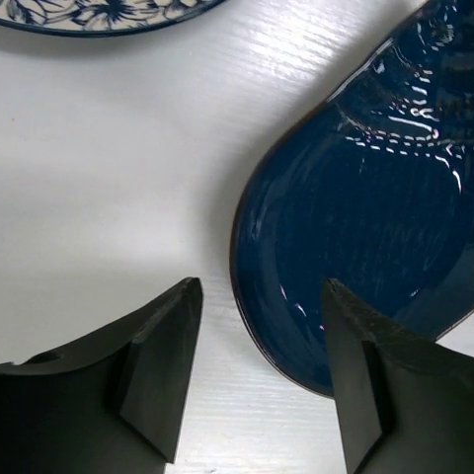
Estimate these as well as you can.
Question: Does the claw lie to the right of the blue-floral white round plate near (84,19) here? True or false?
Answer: True

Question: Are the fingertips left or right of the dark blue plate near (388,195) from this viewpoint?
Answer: Left

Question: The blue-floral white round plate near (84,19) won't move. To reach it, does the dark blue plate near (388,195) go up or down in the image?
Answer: Up

